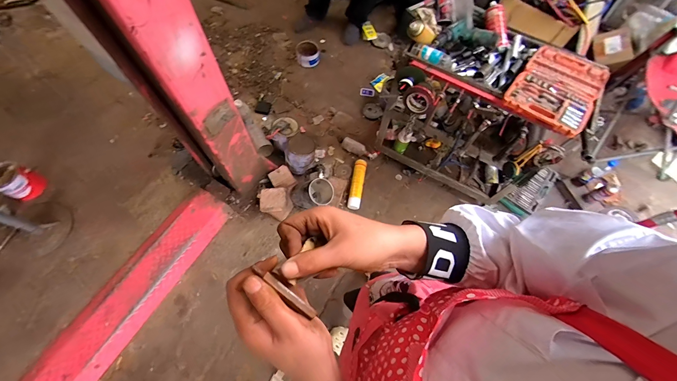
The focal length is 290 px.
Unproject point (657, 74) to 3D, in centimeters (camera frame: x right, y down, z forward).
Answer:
(167.4, -60.6, 153.0)

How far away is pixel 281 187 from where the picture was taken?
1.524 m

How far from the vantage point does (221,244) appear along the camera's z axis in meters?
1.478

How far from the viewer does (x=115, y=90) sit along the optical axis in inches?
70.10

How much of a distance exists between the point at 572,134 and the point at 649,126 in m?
1.401

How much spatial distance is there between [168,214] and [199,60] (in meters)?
1.025

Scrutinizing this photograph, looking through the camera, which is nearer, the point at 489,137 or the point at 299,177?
the point at 489,137

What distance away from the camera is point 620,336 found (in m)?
0.190

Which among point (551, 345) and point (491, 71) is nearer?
point (551, 345)

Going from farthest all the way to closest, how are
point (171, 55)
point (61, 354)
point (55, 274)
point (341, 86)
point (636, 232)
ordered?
1. point (341, 86)
2. point (55, 274)
3. point (61, 354)
4. point (171, 55)
5. point (636, 232)

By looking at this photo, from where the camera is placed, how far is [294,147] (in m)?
1.533

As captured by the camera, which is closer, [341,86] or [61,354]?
[61,354]

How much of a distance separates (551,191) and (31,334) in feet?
8.780

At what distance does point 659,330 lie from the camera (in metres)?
0.175

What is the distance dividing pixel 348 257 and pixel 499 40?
3.779ft

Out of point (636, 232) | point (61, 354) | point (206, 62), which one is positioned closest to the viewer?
point (636, 232)

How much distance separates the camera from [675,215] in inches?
45.83

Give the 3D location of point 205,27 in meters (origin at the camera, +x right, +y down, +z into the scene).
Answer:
(-0.933, -1.148, 2.049)

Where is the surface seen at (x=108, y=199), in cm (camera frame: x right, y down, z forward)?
(-119.1, 4.8, 151.1)

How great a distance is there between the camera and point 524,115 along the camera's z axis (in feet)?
3.146

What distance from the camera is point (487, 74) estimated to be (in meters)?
1.048

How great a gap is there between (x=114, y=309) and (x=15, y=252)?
621 millimetres

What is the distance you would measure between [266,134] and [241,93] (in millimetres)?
469
